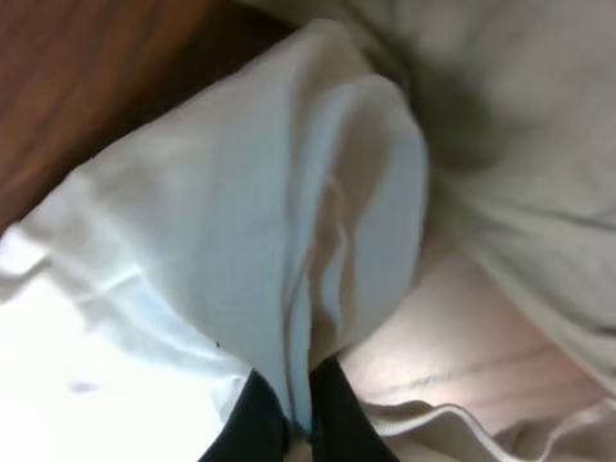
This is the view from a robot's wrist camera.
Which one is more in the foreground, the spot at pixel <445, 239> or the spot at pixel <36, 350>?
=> spot at pixel <445, 239>
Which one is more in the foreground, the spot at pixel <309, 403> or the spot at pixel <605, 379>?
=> spot at pixel <309, 403>
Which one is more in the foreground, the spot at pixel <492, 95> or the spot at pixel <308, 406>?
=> spot at pixel <308, 406>
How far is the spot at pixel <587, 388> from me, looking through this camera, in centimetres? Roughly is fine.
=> 23
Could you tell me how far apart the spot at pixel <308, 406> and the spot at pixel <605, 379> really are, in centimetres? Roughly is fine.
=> 23
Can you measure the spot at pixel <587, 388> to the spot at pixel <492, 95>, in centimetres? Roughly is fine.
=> 16
